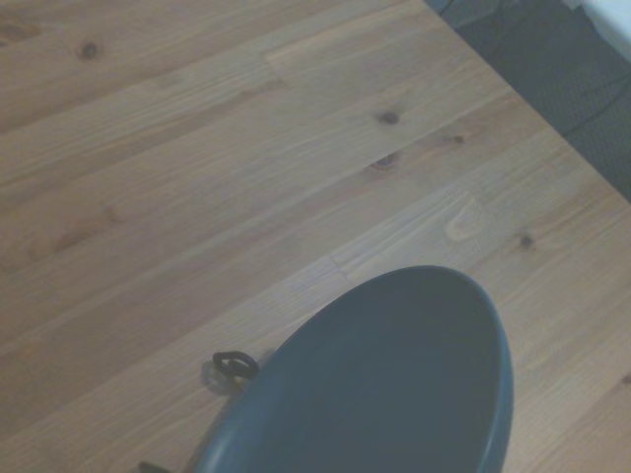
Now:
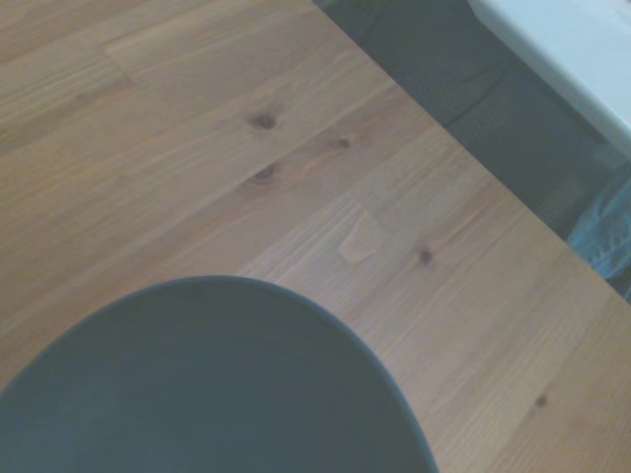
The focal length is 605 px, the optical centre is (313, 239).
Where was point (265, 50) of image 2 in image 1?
[395, 59]
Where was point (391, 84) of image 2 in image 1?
[509, 90]
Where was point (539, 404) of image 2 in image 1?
[625, 382]
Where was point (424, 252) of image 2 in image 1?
[526, 238]
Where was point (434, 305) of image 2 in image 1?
[530, 284]
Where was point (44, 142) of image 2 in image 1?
[214, 126]
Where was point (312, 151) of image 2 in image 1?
[428, 144]
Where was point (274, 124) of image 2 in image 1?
[397, 121]
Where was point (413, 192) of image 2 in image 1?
[520, 185]
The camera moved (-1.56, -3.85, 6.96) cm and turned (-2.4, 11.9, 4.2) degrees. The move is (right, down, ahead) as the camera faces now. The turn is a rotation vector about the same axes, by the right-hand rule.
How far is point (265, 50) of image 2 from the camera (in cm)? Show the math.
Match in image 1: (395, 59)
Lens distortion: small
With the camera's turn undone = (395, 59) rotated by (2.4, -11.9, -4.2) degrees = (255, 31)
Disparity in y = 31 - 50 = -19 px
Pixels from centre = 31 - 239 = -208 px
Depth = (focal length * move down - pixels from centre * move ahead) / disparity = (605 * (-3.85) - (-208) * 6.96) / (-19) = (-2329.25 - (-1447.68)) / (-19) = -881.57 / (-19) = 46.4 cm
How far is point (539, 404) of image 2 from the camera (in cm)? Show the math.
Match in image 1: (625, 382)
Lens distortion: small
With the camera's turn undone = (625, 382) rotated by (2.4, -11.9, -4.2) degrees = (485, 328)
Disparity in y = 328 - 404 = -76 px
Pixels from centre = 328 - 239 = 89 px
Depth = (focal length * move down - pixels from centre * move ahead) / disparity = (605 * (-3.85) - 89 * 6.96) / (-76) = (-2329.25 - 619.44) / (-76) = -2948.69 / (-76) = 38.8 cm
